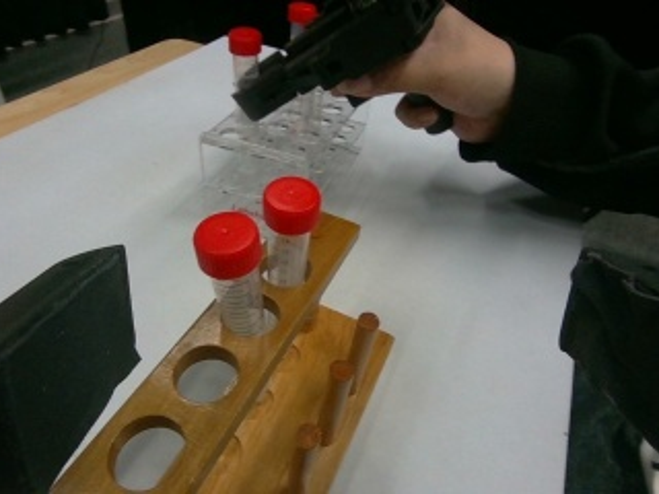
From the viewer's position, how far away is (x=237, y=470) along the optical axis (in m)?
0.197

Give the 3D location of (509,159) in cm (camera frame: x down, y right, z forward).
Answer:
(-6.3, 12.9, 32.8)

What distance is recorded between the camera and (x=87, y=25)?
2249 millimetres

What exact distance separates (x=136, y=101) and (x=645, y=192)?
18.76 inches

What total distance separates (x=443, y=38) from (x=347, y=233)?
140mm

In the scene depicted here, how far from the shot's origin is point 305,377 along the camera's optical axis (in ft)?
0.772

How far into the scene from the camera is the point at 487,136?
1.036 ft

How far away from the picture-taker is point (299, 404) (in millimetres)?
223

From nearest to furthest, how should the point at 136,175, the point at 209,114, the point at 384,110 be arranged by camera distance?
the point at 136,175
the point at 209,114
the point at 384,110

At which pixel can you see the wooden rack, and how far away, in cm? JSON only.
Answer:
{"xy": [209, 410], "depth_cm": 14.3}

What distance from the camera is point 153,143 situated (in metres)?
0.418

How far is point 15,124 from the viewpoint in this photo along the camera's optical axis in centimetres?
45.3

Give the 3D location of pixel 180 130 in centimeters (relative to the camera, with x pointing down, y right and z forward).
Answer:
(-11.6, -14.9, 43.8)

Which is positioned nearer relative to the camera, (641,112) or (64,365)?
(64,365)

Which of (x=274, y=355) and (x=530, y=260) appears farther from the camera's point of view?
(x=530, y=260)

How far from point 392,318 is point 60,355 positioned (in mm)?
243

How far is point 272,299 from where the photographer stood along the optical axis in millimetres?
181

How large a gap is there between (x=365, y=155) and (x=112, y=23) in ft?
8.319
